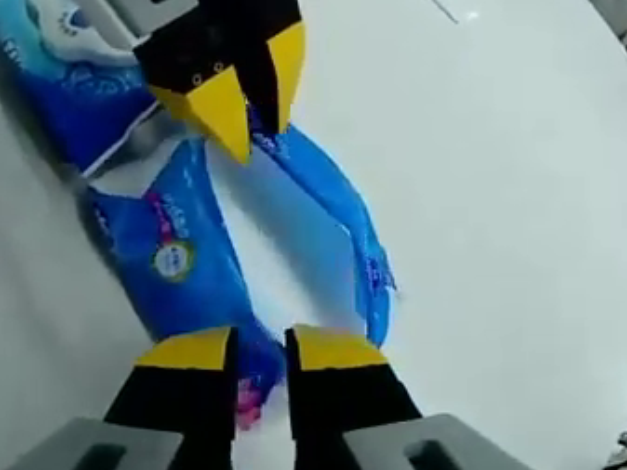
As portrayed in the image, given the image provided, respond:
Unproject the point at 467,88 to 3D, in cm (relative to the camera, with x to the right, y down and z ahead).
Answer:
(13.4, -11.7, 29.6)

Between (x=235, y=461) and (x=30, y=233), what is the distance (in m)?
0.148

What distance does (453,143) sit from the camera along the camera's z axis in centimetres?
26.9

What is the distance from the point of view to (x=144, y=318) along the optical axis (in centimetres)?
16.7

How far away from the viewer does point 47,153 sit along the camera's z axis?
6.54 inches

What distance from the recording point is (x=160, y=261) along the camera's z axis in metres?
0.139

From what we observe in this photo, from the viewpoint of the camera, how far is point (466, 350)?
22.6 centimetres

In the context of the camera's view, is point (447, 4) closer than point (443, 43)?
No

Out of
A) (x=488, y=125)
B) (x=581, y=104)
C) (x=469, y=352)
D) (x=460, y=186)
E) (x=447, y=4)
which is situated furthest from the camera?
(x=581, y=104)

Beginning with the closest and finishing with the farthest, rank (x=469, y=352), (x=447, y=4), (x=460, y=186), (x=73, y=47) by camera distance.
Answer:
(x=73, y=47), (x=469, y=352), (x=460, y=186), (x=447, y=4)

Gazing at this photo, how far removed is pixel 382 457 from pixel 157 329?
13.6 centimetres

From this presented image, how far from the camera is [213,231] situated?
136 mm

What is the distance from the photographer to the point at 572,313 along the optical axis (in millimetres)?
274

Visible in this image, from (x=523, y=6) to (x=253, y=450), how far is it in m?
0.564

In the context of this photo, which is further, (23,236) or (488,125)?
(488,125)

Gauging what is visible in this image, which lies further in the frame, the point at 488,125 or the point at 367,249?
the point at 488,125

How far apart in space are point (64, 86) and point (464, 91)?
28.8cm

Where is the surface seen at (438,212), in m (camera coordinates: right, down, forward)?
(0.081, -0.012, 0.245)

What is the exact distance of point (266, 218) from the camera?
185mm

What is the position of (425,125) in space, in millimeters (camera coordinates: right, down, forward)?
(81, -75, 263)

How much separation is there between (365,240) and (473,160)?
0.159 meters

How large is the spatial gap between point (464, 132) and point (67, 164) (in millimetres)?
267

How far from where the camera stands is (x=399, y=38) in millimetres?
283
